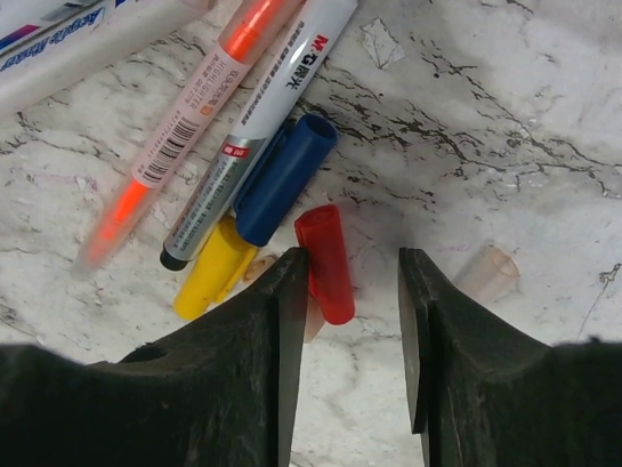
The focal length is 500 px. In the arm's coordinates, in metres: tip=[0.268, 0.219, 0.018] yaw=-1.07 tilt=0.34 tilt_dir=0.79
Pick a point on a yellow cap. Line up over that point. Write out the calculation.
Yellow cap: pixel (211, 267)
Going straight down, the gripper lands at: (356, 245)
Gap right in the image ≈ -0.044 m
Gap up in the image ≈ -0.003 m
Image right, in the arm's axes = (cos(yaw), sin(yaw)) = (cos(-1.07), sin(-1.07)) = (0.480, -0.877)
Image up, in the arm's axes = (-sin(yaw), cos(yaw)) = (0.877, 0.480)
Move = gap right × image right + gap up × image up = -0.044 × (0.480, -0.877) + (-0.003) × (0.877, 0.480) = (-0.024, 0.037) m
Goal = tip + move = (0.268, 0.219) + (-0.024, 0.037) = (0.244, 0.256) m
Length of the move = √((-0.024)² + 0.037²) = 0.044 m
Lined up already (within 0.02 m)? 0.044 ≥ 0.02, so no
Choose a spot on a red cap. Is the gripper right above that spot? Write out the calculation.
Red cap: pixel (326, 262)
Going straight down, the gripper lands at: (356, 245)
Gap right in the image ≈ -0.009 m
Gap up in the image ≈ -0.001 m
Image right, in the arm's axes = (cos(yaw), sin(yaw)) = (cos(-1.07), sin(-1.07)) = (0.480, -0.877)
Image up, in the arm's axes = (-sin(yaw), cos(yaw)) = (0.877, 0.480)
Move = gap right × image right + gap up × image up = -0.009 × (0.480, -0.877) + (-0.001) × (0.877, 0.480) = (-0.005, 0.007) m
Goal = tip + move = (0.268, 0.219) + (-0.005, 0.007) = (0.263, 0.226) m
Length of the move = √((-0.005)² + 0.007²) = 0.009 m
Lined up (within 0.02 m)? 0.009 < 0.02, so yes
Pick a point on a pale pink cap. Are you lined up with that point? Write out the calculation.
Pale pink cap: pixel (486, 273)
Going straight down, the gripper lands at: (356, 245)
Gap right in the image ≈ 0.041 m
Gap up in the image ≈ -0.009 m
Image right, in the arm's axes = (cos(yaw), sin(yaw)) = (cos(-1.07), sin(-1.07)) = (0.480, -0.877)
Image up, in the arm's axes = (-sin(yaw), cos(yaw)) = (0.877, 0.480)
Move = gap right × image right + gap up × image up = 0.041 × (0.480, -0.877) + (-0.009) × (0.877, 0.480) = (0.012, -0.040) m
Goal = tip + move = (0.268, 0.219) + (0.012, -0.040) = (0.280, 0.179) m
Length of the move = √(0.012² + (-0.040)²) = 0.042 m
Lined up (within 0.02 m)? 0.042 ≥ 0.02, so no
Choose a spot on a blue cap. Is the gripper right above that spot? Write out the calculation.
Blue cap: pixel (283, 178)
Going straight down, the gripper lands at: (356, 245)
Gap right in the image ≈ -0.018 m
Gap up in the image ≈ 0.029 m
Image right, in the arm's axes = (cos(yaw), sin(yaw)) = (cos(-1.07), sin(-1.07)) = (0.480, -0.877)
Image up, in the arm's axes = (-sin(yaw), cos(yaw)) = (0.877, 0.480)
Move = gap right × image right + gap up × image up = -0.018 × (0.480, -0.877) + 0.029 × (0.877, 0.480) = (0.017, 0.030) m
Goal = tip + move = (0.268, 0.219) + (0.017, 0.030) = (0.285, 0.249) m
Length of the move = √(0.017² + 0.030²) = 0.034 m
Lined up (within 0.02 m)? 0.034 ≥ 0.02, so no
